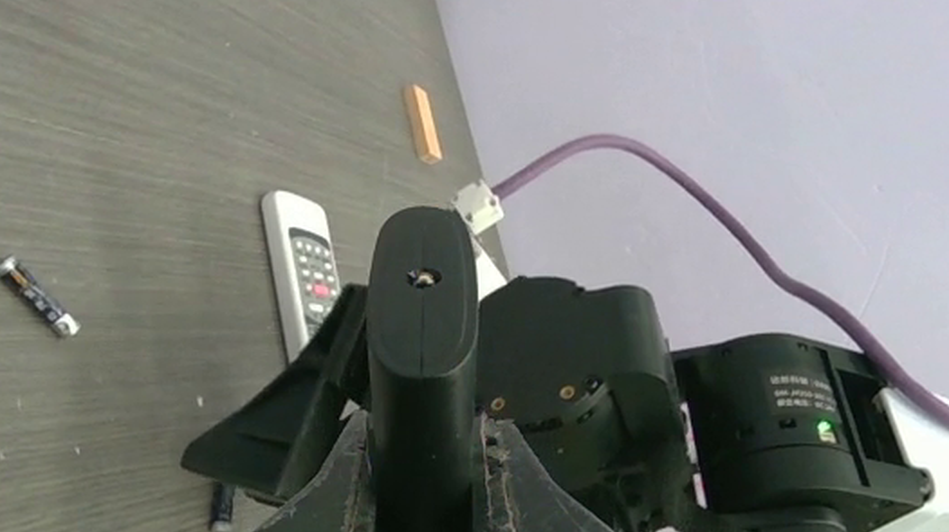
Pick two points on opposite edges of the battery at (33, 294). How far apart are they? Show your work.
Real size ≈ 4.2 cm
Opposite edges: (1, 262), (74, 335)
Size in pixels = √((74 − 1)² + (335 − 262)²) = 103 px
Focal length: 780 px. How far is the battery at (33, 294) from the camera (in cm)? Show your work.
Distance from the camera = focal length × real size ÷ size in pixels = 780 × 4.2 ÷ 103 = 31.8 cm
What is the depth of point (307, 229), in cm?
51.9
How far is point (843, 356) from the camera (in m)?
0.305
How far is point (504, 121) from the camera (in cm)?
93.6
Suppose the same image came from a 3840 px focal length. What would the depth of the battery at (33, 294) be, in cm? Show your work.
Distance from the camera = focal length × real size ÷ size in pixels = 3840 × 4.2 ÷ 103 = 156.6 cm
